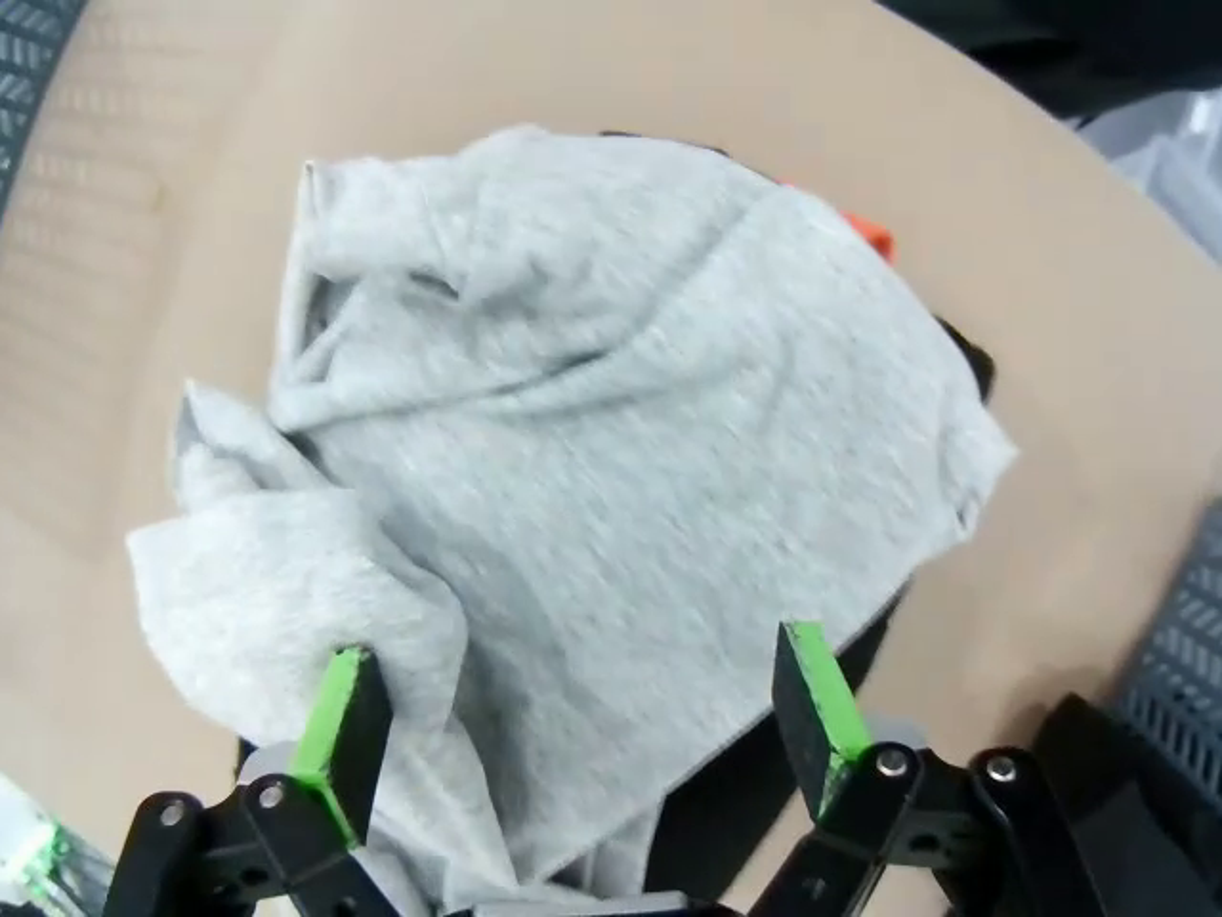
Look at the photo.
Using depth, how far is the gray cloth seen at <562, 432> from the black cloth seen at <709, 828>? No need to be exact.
roughly 5 inches

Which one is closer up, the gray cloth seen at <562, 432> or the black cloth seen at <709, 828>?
the gray cloth

